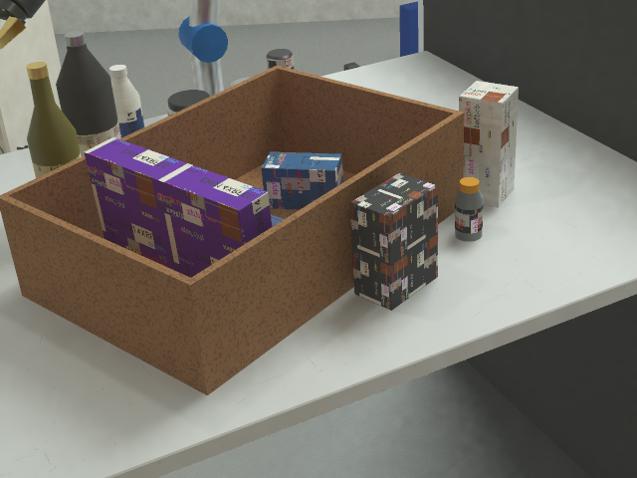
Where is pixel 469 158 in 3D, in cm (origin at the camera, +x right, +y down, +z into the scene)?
(24.8, -13.2, 161.9)

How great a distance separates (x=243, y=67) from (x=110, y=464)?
346.5 cm

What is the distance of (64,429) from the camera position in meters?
1.224

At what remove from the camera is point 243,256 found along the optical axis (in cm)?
123.8

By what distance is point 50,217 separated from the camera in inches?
52.89

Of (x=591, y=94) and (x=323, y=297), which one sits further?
(x=591, y=94)

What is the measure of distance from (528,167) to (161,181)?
716 mm

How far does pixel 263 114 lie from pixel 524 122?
1.697 feet

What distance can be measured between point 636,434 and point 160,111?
264.4 cm

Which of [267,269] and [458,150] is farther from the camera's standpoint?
[458,150]

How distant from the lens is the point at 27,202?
1.436 metres

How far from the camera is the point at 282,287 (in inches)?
51.98

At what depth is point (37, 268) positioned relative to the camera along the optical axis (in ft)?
4.660

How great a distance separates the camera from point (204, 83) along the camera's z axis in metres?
1.972

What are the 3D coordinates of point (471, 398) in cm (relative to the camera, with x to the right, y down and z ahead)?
(37.5, 39.2, 241.6)

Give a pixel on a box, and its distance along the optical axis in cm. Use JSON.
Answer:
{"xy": [172, 207], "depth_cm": 135.9}

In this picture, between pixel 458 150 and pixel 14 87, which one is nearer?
pixel 458 150

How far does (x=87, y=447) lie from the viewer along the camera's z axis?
1.193m
